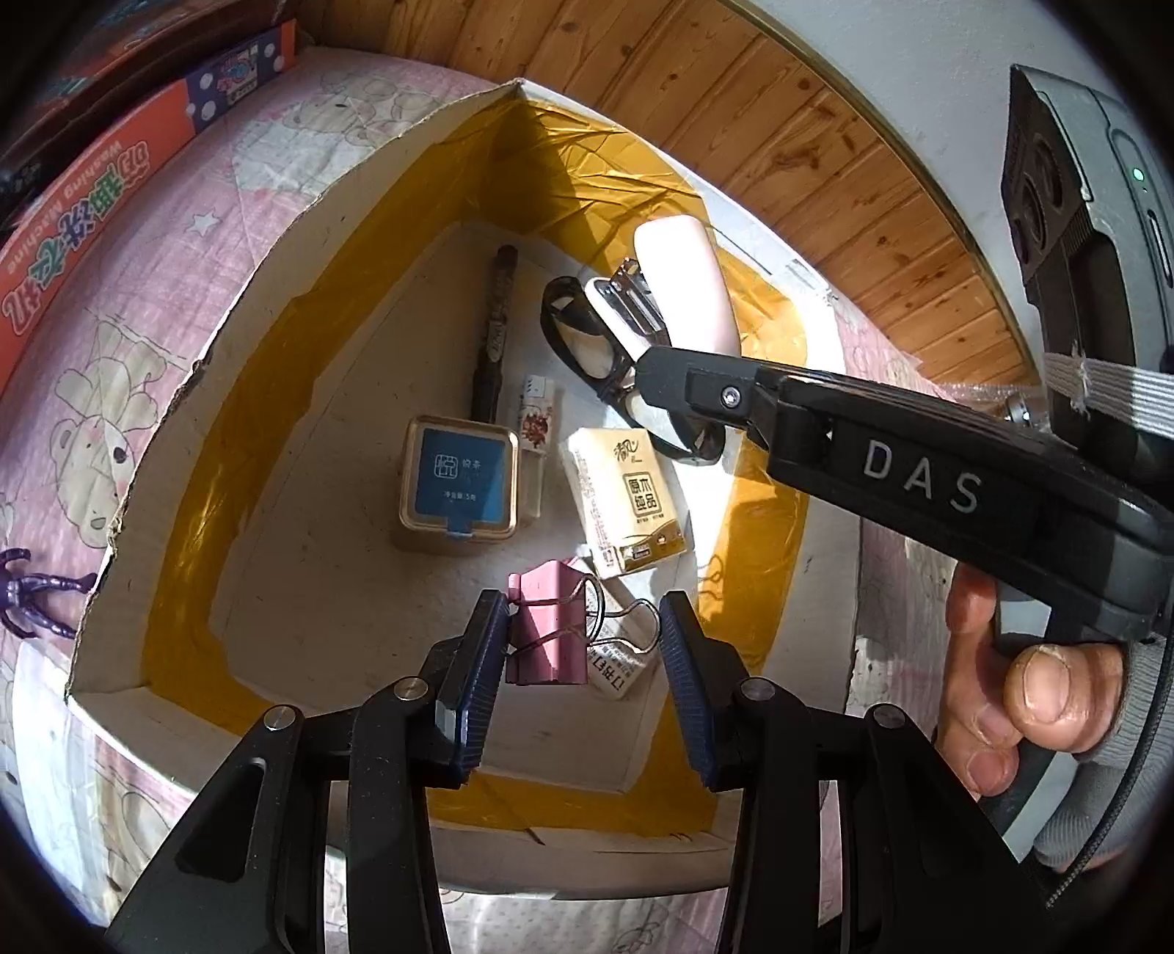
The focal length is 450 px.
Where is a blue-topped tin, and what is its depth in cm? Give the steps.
Position in the image: (459, 478)
Endpoints: (402, 474), (518, 486)
Apparent span = √((518 − 402)² + (486 − 474)²) = 117 px
Real span ≈ 4.6 cm
Depth = focal length × real span / apparent span = 450 × 4.6 / 117 = 17.7 cm
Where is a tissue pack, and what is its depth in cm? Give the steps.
Position in the image: (630, 500)
Endpoints: (601, 429), (645, 568)
Apparent span = √((645 − 601)² + (568 − 429)²) = 146 px
Real span ≈ 7.3 cm
Depth = focal length × real span / apparent span = 450 × 7.3 / 146 = 22.5 cm
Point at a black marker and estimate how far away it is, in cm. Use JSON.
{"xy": [493, 338], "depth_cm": 23.8}
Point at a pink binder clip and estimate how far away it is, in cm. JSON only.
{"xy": [549, 624], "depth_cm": 10.8}
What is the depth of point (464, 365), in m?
0.24
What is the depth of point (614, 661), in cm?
21.4
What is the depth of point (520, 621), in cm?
11.4
